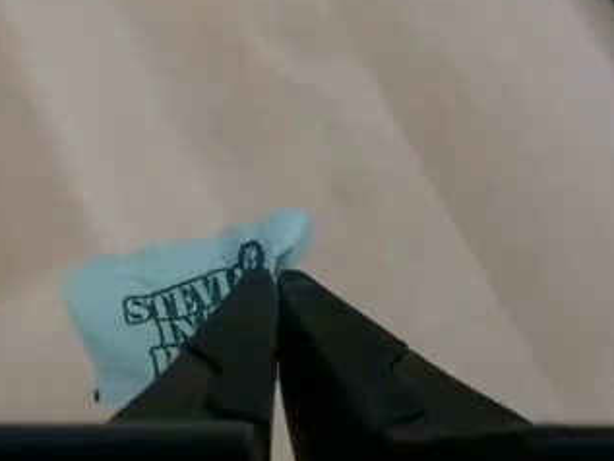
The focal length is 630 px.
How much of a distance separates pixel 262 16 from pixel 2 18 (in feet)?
0.361

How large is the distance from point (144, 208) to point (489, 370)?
153 millimetres

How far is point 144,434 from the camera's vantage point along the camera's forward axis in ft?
0.114

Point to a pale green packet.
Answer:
[167,310]

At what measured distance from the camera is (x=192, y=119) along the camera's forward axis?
24.7 cm

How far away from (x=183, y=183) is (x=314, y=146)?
60 mm

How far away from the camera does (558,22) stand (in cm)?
33.7

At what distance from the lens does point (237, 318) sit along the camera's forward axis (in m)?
0.084

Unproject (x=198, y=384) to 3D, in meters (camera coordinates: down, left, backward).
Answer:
(0.016, 0.012, -0.066)

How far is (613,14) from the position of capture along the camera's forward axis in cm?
35.2

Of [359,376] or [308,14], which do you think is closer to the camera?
[359,376]

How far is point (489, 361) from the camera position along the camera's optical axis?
0.270m

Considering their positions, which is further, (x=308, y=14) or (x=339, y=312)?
(x=308, y=14)

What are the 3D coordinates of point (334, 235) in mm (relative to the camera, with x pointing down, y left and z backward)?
(2, -10, -258)

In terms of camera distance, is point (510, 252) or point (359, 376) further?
point (510, 252)

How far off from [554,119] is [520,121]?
0.067ft

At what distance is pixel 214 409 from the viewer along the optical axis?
6.1 centimetres

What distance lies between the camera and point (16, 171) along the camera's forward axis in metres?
0.215
